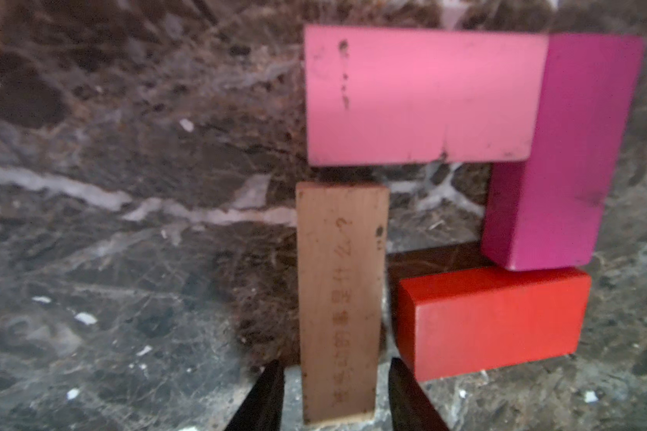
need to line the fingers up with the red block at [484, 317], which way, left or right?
right
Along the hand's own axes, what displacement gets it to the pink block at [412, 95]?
Travel 1.9 centimeters to the right, 8.6 centimeters up and 0.7 centimeters forward.
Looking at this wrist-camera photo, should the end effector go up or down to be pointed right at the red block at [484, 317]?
Head up to aim at the red block at [484, 317].
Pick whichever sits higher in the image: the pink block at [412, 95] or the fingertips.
In the image, the pink block at [412, 95] appears higher than the fingertips.
